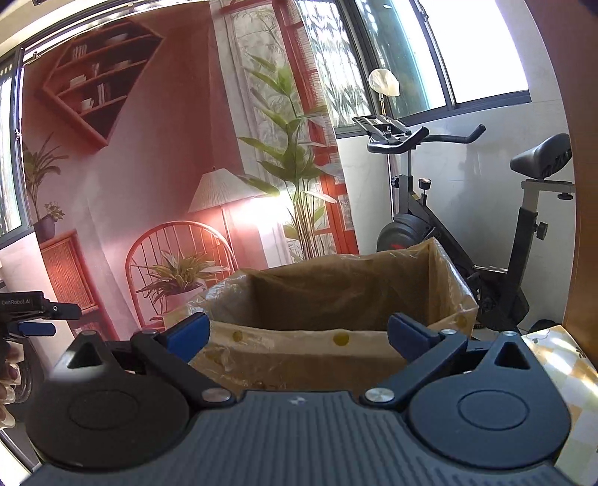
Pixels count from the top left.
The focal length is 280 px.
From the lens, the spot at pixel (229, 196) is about 93.7 centimetres away.
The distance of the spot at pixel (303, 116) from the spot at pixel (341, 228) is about 47.2 centimetres.
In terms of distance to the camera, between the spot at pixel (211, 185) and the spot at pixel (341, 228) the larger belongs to the spot at pixel (341, 228).
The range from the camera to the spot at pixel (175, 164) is 85.0 centimetres.
